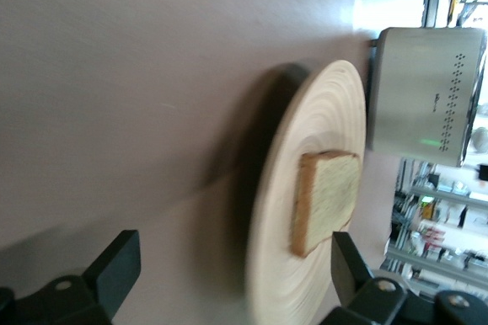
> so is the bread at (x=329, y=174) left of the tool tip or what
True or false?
false
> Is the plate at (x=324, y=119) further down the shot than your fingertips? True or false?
False.
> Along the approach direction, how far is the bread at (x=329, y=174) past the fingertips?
Something like 17.1 cm.
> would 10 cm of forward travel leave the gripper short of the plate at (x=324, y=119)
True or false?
true
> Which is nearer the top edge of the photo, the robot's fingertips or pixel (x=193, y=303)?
The robot's fingertips are closer to the top edge than pixel (x=193, y=303).
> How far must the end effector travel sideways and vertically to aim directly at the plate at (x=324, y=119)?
Go 8.0 cm to the right and 5.5 cm up.
